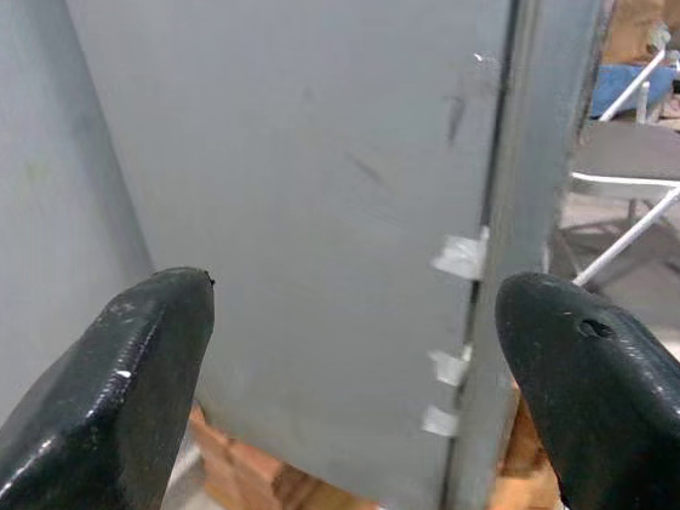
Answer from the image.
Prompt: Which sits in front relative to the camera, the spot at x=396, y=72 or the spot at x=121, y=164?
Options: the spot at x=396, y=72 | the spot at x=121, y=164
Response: the spot at x=396, y=72

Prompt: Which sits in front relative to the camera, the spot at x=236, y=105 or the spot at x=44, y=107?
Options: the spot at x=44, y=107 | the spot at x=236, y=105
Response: the spot at x=236, y=105

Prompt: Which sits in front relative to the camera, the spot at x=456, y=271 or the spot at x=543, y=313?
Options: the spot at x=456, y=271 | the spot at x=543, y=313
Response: the spot at x=543, y=313

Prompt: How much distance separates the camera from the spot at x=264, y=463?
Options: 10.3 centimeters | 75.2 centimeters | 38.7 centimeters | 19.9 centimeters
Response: 75.2 centimeters

